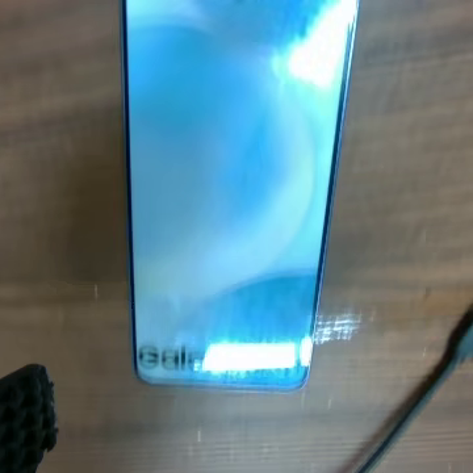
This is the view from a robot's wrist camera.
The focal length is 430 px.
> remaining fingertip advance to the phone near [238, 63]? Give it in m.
0.080 m.
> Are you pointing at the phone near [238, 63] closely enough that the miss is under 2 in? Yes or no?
No.
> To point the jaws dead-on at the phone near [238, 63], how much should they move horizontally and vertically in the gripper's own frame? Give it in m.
Left: 0.006 m; up: 0.062 m.
